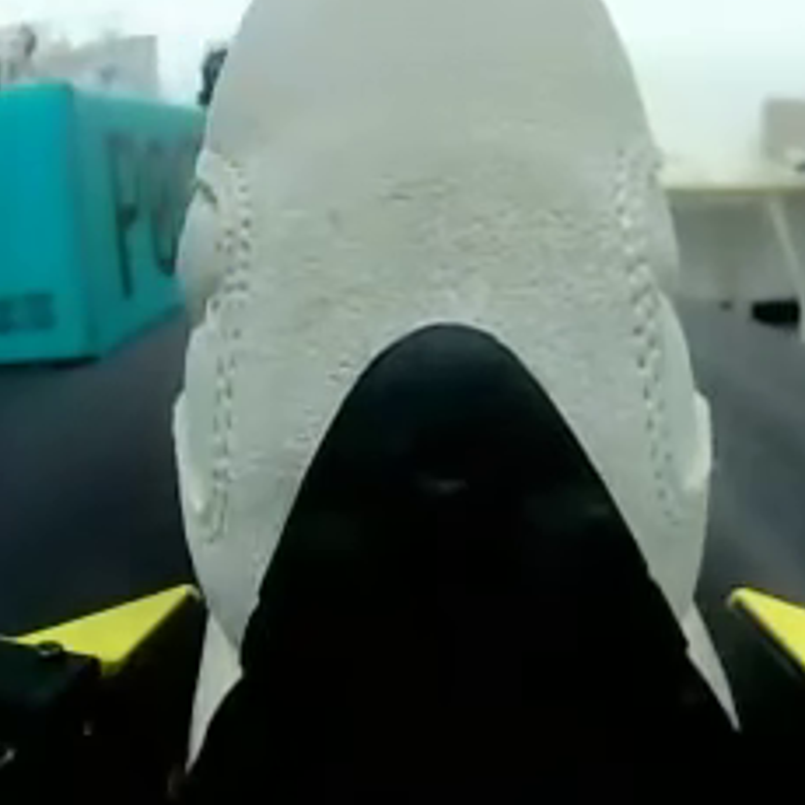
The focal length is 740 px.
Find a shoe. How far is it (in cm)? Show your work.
Pixel: (432, 141)
Endpoints: (190, 328), (668, 295)
Span in the image = sqrt((668 - 190)^2 + (328 - 295)^2) = 479 px
Physical span: about 6.6 cm
Depth = focal length * physical span / span in the image = 740 * 6.6 / 479 = 10.2 cm
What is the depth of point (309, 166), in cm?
9.6
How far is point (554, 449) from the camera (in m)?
0.083
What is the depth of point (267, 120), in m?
0.098
